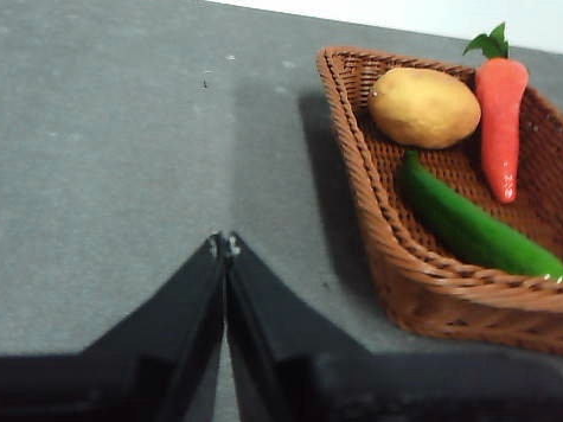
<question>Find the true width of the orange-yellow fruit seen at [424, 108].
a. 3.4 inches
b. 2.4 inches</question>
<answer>a. 3.4 inches</answer>
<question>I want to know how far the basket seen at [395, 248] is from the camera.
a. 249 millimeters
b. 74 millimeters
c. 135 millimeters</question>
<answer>a. 249 millimeters</answer>
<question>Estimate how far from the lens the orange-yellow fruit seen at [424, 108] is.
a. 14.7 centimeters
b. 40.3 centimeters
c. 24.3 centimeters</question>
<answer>b. 40.3 centimeters</answer>
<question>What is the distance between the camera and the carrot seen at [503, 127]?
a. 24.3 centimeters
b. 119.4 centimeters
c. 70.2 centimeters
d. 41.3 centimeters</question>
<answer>d. 41.3 centimeters</answer>
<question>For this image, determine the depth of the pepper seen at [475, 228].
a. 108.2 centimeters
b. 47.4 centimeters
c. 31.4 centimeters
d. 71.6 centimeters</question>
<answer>c. 31.4 centimeters</answer>
